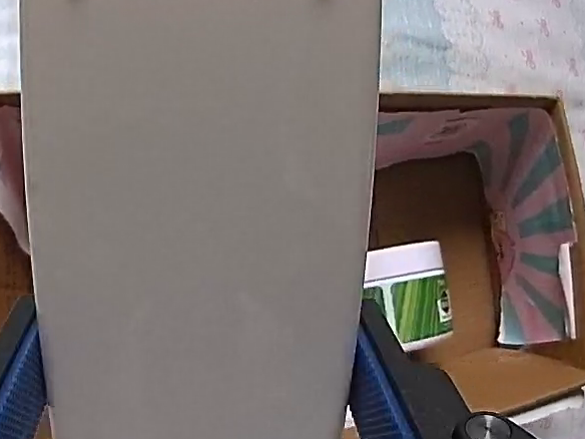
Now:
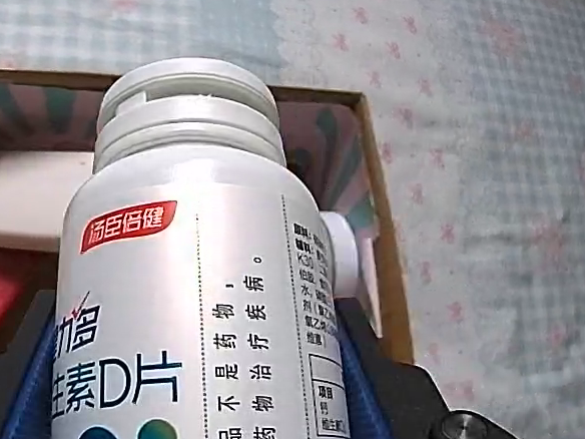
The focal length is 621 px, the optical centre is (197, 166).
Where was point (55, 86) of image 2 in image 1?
hidden
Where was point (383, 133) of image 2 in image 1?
hidden
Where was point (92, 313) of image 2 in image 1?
moved
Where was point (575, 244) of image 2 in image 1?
out of view
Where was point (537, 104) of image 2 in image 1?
out of view
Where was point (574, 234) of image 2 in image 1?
out of view
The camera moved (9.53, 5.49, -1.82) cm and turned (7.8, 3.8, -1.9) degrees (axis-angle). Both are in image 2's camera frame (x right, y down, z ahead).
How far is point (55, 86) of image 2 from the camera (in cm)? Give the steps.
In image 1: hidden, so can't triangulate
Depth by eye ≈ 32.6 cm
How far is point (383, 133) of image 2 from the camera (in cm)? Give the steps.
In image 1: hidden, so can't triangulate
Depth by eye ≈ 46.3 cm
